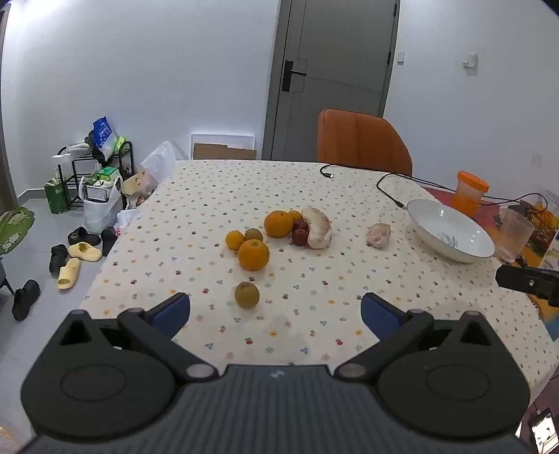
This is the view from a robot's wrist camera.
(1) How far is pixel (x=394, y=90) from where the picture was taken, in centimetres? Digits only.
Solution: 153.4
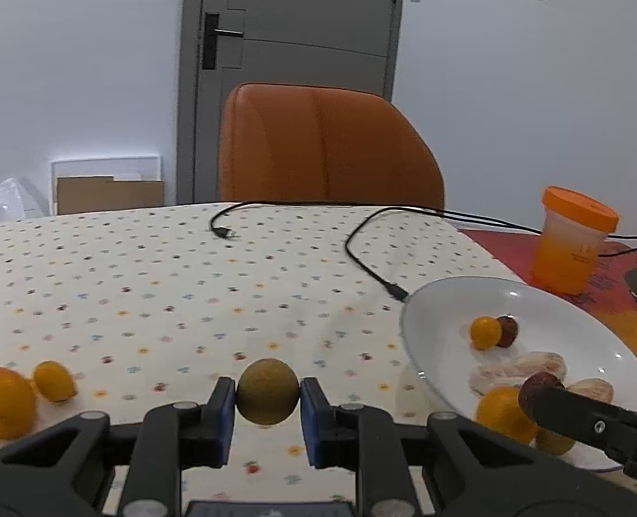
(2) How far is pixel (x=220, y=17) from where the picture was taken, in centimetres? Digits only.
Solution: 138.2
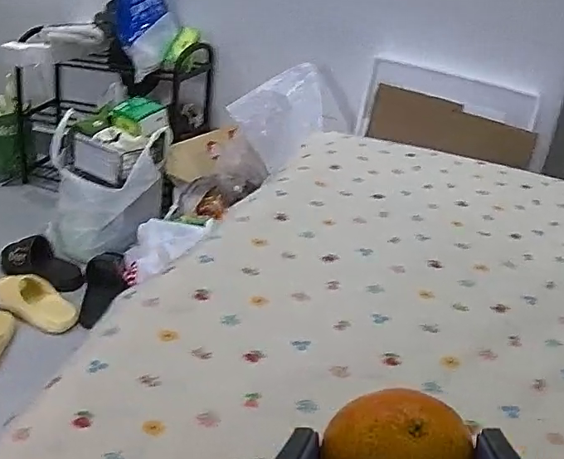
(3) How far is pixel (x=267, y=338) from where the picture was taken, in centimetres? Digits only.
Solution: 25.4
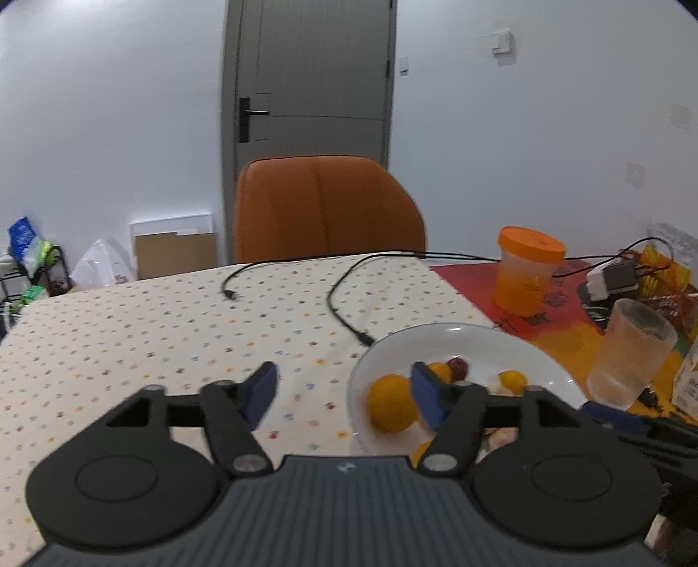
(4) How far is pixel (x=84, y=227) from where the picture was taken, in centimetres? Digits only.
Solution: 126.4
